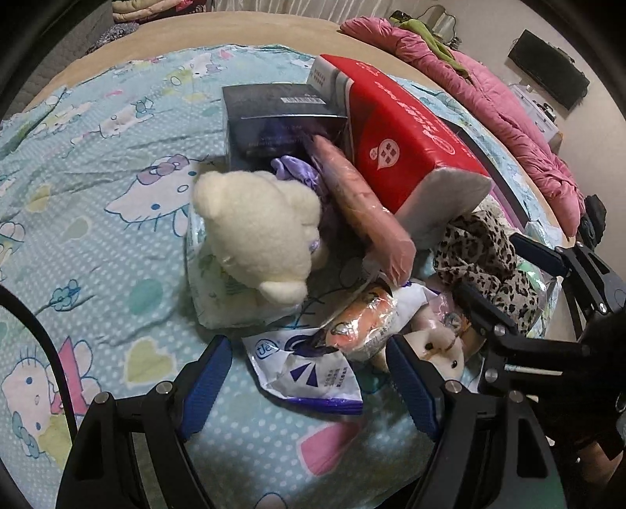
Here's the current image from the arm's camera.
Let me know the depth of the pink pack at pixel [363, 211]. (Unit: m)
0.099 m
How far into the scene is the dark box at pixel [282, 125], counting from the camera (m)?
0.119 m
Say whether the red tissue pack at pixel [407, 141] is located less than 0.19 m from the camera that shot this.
yes
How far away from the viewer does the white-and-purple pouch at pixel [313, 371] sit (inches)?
3.9 in
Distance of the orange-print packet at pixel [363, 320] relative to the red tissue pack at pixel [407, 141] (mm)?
92 mm
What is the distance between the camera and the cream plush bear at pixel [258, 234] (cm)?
8.4 cm
